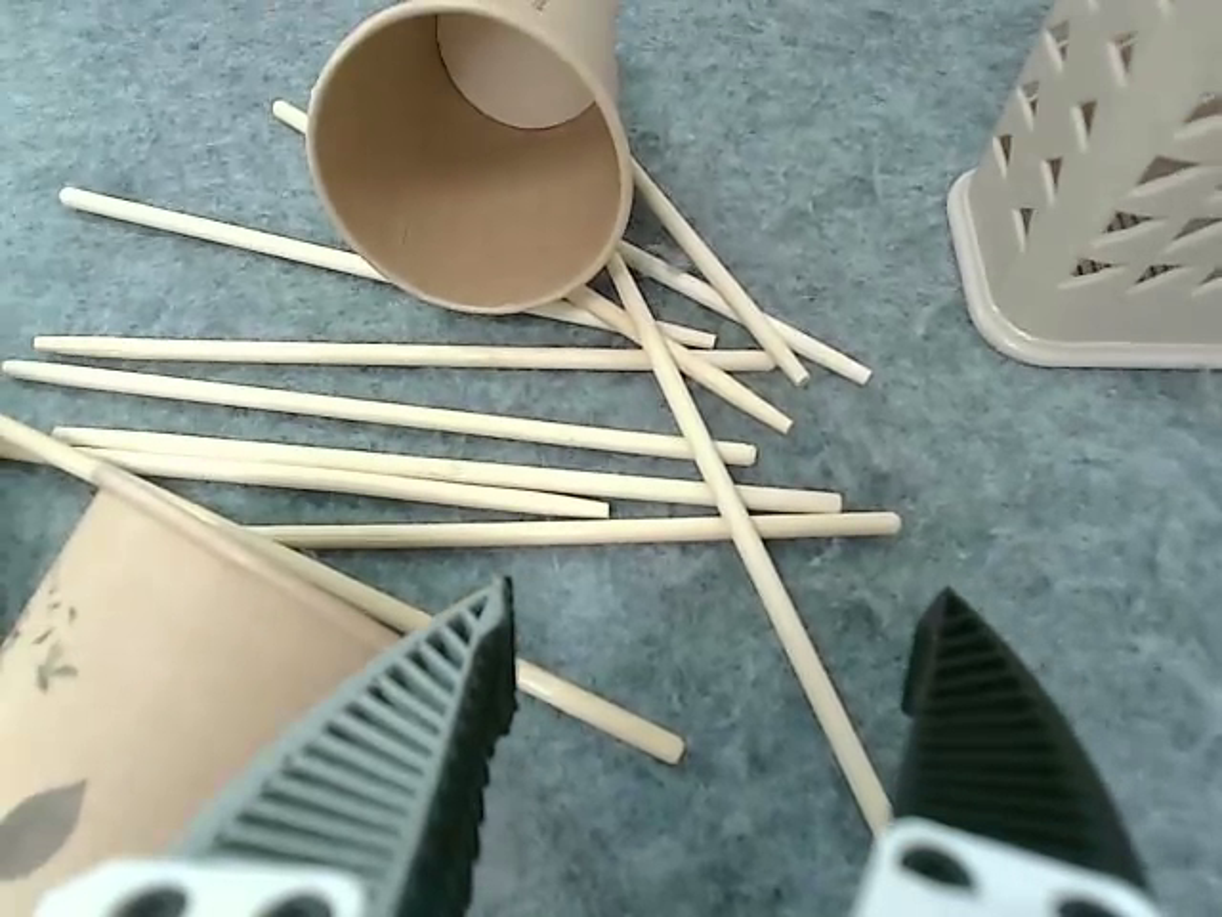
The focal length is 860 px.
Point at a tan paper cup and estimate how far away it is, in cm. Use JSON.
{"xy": [472, 163], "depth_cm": 24.9}
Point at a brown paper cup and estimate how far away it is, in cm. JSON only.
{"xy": [163, 654], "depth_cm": 12.4}
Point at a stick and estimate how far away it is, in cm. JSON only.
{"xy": [816, 682], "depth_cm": 18.5}
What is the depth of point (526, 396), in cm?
22.3
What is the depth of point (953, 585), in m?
0.201
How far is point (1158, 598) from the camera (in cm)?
20.0
